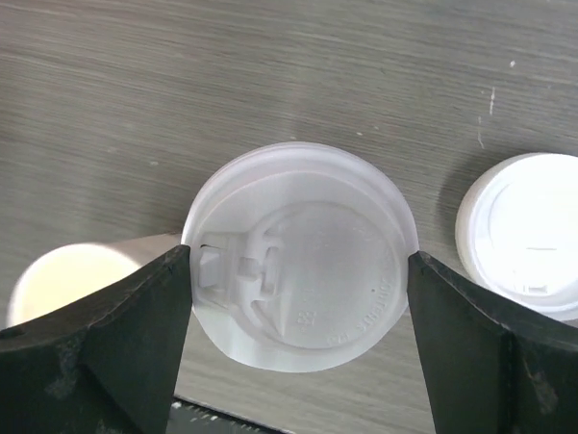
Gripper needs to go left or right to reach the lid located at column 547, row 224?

Right

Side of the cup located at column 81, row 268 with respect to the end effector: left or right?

Left

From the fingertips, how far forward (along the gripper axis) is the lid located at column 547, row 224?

~0.065 metres

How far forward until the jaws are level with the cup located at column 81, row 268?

~0.022 metres

